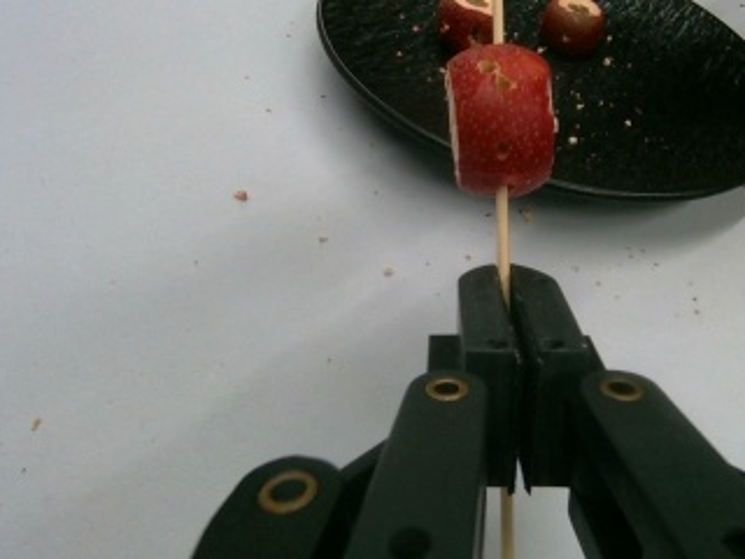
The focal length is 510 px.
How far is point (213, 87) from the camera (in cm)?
19.8
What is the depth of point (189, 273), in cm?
14.6
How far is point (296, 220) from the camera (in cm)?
16.4
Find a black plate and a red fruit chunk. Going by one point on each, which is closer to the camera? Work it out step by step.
Black plate: at (669, 103), depth: about 22.7 cm
Red fruit chunk: at (499, 75), depth: about 8.2 cm
Comparison: 8.2 < 22.7
Closer to the camera: red fruit chunk
